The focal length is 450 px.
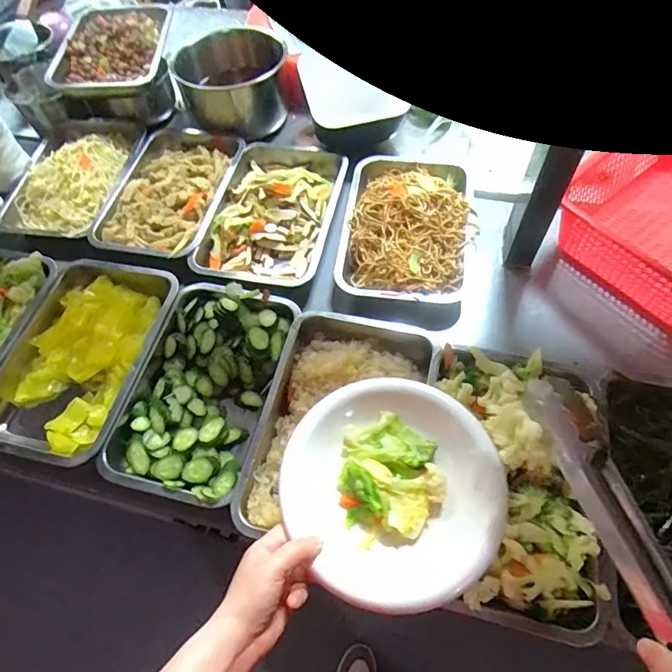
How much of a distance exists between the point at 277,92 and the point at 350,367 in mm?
572

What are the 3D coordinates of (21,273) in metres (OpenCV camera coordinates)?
(-0.494, -0.099, 0.710)

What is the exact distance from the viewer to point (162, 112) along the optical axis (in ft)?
2.96

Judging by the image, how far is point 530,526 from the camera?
19.43 inches

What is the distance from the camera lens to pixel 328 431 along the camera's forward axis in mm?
477

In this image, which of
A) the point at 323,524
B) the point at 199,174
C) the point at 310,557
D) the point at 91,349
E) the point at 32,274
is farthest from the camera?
the point at 199,174

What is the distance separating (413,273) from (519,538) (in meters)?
0.35

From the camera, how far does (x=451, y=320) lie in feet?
2.25

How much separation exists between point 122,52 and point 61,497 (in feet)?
2.98

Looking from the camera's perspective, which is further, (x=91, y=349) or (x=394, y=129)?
(x=394, y=129)

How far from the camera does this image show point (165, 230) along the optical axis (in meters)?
0.74

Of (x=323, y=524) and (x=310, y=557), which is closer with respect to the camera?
(x=310, y=557)

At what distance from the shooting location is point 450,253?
2.209 ft

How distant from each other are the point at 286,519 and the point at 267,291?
340 mm

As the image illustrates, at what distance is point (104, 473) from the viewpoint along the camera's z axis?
0.53 meters

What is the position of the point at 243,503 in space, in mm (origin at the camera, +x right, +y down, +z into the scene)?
(-108, 194, 524)

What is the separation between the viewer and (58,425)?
0.60 m

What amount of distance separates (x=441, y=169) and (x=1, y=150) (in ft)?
2.51

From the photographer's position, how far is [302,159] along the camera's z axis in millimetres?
833

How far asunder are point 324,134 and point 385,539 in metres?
0.66

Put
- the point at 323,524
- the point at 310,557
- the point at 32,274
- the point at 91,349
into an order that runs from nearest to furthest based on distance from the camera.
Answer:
the point at 310,557, the point at 323,524, the point at 91,349, the point at 32,274

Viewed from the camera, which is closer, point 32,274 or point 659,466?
point 659,466

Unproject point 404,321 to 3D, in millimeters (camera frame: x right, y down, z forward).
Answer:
(104, -21, 680)
